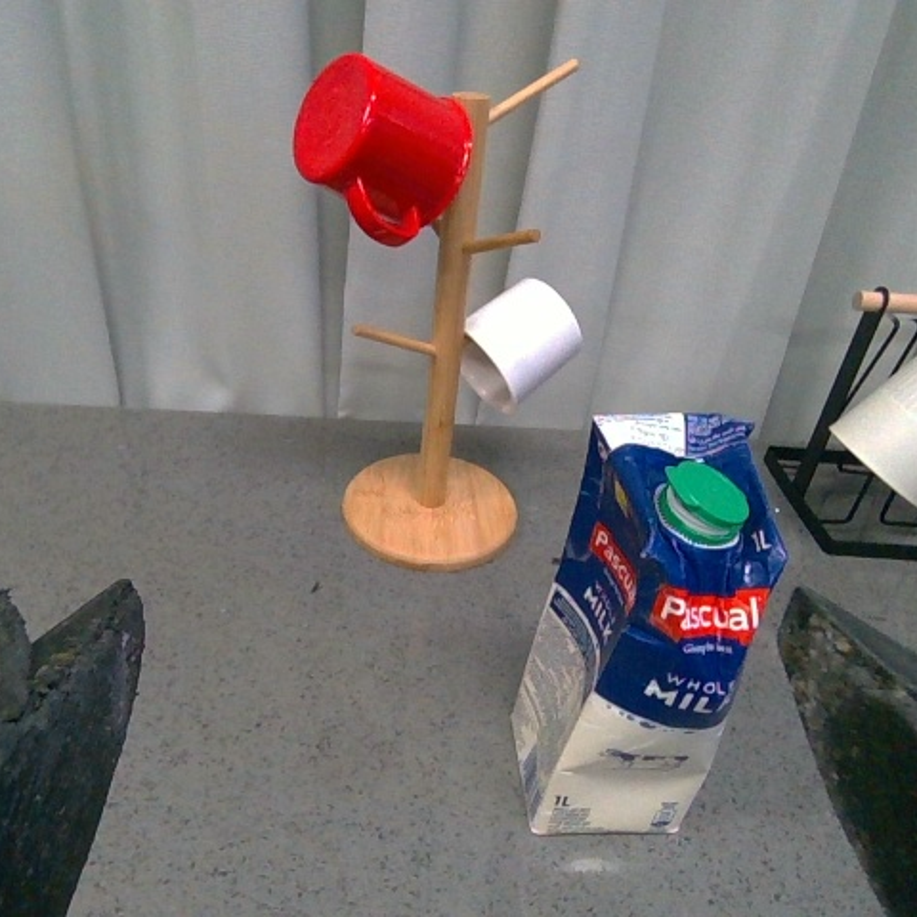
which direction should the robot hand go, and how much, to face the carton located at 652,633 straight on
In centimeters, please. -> right: 8.9, down: 12.6
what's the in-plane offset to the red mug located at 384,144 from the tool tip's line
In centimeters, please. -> left: 0.9, up: 1.9
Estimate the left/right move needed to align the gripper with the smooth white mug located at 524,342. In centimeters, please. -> right: 8.1
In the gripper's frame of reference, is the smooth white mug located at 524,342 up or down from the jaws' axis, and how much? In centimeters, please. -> down: 10.8
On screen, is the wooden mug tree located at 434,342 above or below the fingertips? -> Above
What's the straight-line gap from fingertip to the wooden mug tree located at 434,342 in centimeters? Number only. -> 40.7
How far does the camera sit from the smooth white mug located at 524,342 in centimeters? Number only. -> 49.4
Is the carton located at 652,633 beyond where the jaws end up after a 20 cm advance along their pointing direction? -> No
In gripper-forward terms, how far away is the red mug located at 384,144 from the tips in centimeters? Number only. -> 32.5
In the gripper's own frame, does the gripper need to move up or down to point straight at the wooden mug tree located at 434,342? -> down
